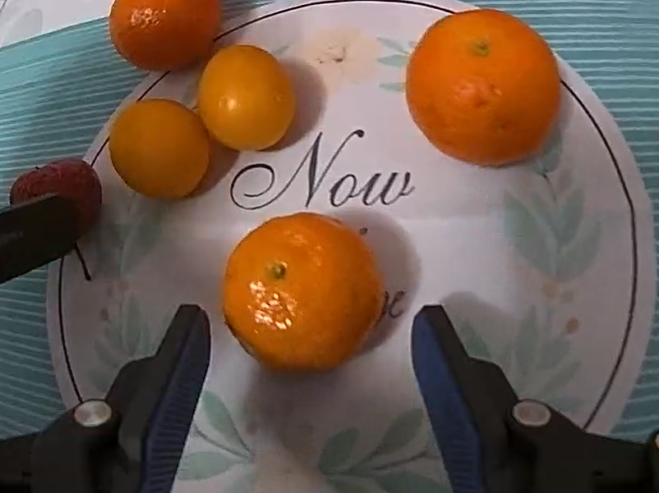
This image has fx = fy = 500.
The camera is separated from the mandarin by 0.110 metres.
The mandarin measures 0.040 metres across.
